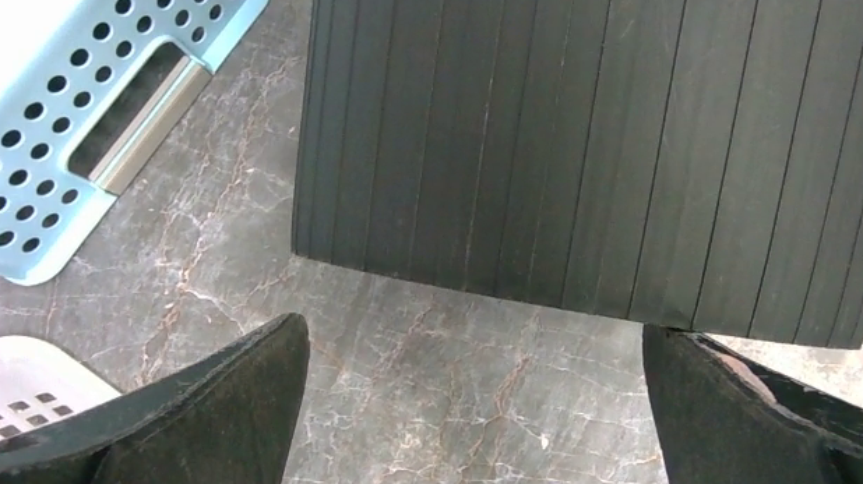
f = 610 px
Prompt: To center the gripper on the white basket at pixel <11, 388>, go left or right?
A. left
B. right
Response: A

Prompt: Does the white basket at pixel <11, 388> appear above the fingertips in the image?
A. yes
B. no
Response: B

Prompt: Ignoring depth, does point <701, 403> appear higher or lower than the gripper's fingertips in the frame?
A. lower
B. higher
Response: A

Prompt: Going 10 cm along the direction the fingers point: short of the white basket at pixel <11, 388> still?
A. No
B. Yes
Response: A

